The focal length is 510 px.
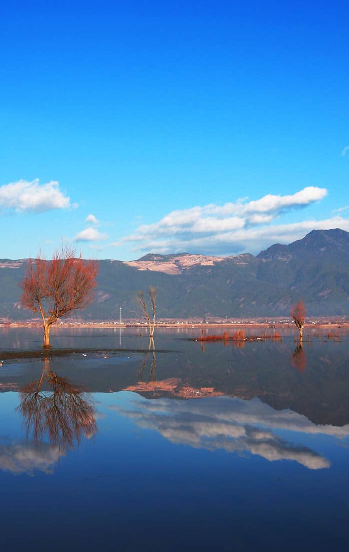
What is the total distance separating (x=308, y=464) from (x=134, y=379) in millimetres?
19891

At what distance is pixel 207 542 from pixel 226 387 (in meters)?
20.6

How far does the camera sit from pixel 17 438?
51.8 ft

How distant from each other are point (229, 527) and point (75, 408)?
13.0 meters

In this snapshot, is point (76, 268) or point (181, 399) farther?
point (76, 268)

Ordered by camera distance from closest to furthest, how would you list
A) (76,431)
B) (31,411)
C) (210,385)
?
(76,431) < (31,411) < (210,385)

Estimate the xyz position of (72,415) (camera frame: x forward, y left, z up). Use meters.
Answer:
(19.45, 3.88, -5.32)

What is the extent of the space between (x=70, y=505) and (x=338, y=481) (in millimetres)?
6166

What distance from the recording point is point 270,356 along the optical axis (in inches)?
2003

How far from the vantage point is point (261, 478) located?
12.2 metres

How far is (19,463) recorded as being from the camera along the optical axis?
511 inches

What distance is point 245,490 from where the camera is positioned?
11231 millimetres

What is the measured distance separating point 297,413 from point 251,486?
1015 centimetres

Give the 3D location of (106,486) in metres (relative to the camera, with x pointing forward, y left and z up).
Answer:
(11.30, 1.50, -4.63)

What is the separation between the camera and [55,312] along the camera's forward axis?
6472 centimetres

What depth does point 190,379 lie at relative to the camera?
3252cm

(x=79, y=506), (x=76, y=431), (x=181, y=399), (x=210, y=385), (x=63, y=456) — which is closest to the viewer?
(x=79, y=506)

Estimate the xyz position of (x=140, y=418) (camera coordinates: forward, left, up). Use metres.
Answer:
(19.52, 1.31, -5.43)

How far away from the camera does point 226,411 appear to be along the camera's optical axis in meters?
21.2

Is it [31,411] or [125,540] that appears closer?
[125,540]

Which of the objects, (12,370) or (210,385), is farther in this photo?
(12,370)

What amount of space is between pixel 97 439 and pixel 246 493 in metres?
6.31

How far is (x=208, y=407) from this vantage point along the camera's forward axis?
2209 cm
